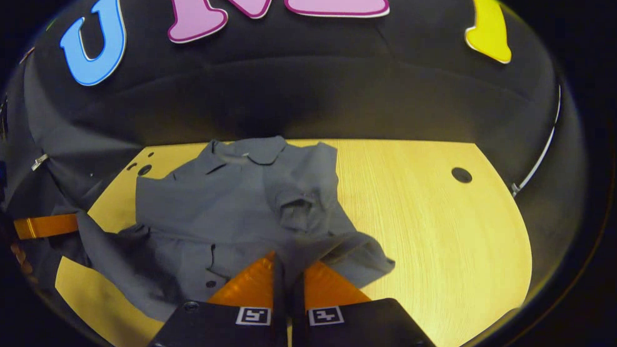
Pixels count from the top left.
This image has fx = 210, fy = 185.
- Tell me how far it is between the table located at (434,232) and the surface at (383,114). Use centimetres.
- Approx. 29.6 centimetres.
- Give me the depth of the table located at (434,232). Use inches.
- Approx. 11.1 inches.
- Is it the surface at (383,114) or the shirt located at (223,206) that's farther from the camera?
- The surface at (383,114).
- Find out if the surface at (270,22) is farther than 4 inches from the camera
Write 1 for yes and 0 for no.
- 1
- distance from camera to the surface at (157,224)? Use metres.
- Approx. 0.281 metres.
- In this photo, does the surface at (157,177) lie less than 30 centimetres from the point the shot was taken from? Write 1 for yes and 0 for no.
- 0
